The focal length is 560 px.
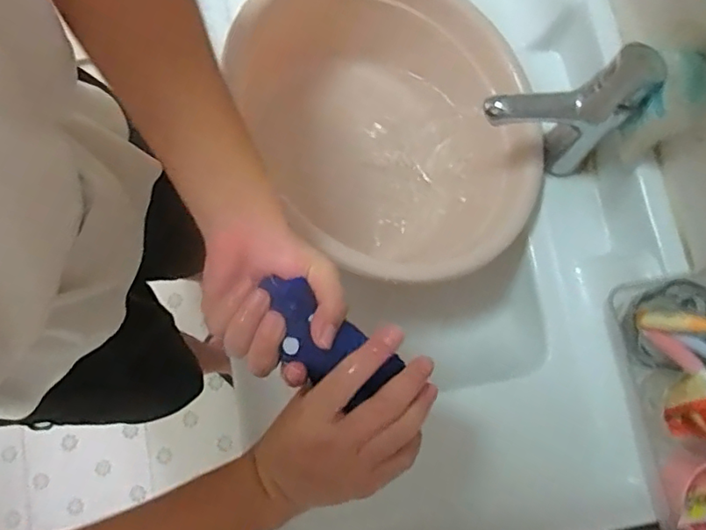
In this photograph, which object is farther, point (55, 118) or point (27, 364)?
point (27, 364)

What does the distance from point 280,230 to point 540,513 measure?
39.1cm

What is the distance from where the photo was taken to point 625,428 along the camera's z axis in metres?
0.568

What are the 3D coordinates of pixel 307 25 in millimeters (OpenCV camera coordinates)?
(-56, -295, 689)

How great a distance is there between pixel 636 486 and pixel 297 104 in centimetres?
60.0

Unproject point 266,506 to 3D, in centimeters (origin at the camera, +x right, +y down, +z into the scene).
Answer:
(-6.3, 17.6, 40.7)

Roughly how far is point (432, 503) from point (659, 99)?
0.437m

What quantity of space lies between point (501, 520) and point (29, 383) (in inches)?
18.62

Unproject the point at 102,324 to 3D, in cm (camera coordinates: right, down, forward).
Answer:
(-25.5, 6.0, 57.5)

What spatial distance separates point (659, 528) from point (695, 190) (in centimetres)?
32.1

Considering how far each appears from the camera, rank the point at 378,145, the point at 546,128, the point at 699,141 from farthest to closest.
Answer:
the point at 378,145
the point at 546,128
the point at 699,141

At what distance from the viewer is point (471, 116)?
0.709 metres

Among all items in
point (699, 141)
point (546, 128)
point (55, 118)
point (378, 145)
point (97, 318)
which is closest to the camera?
point (55, 118)

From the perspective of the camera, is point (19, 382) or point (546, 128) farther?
point (546, 128)

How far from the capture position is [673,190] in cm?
55.6

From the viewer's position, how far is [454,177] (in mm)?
707

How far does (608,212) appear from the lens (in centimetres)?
62.2

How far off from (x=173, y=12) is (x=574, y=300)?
19.29 inches

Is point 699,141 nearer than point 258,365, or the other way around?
point 258,365

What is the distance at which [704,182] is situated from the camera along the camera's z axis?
51.1 cm

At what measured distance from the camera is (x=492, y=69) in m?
0.661

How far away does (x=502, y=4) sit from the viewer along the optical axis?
685mm

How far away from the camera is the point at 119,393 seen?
3.043 ft
